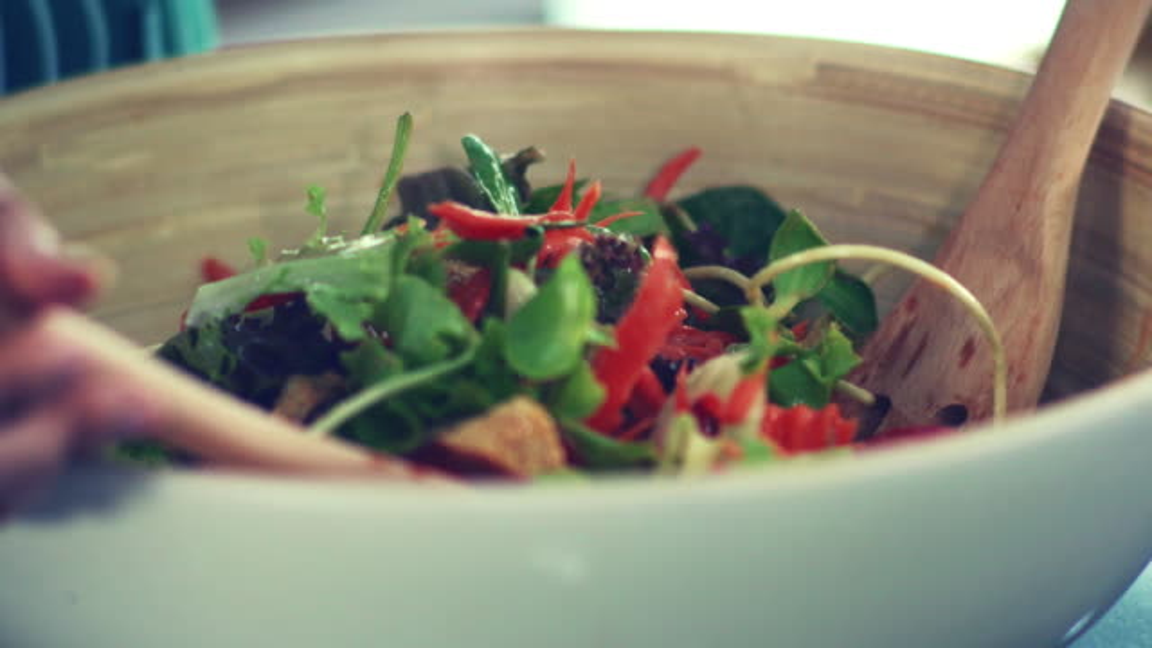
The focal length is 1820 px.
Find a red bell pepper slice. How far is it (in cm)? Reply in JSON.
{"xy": [639, 335], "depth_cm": 50.9}
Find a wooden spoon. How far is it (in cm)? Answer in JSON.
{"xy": [216, 414], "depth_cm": 40.9}
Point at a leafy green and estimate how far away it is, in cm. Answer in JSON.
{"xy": [303, 278], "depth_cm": 54.9}
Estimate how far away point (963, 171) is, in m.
0.677
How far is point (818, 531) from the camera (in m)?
0.395
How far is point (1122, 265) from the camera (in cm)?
61.8
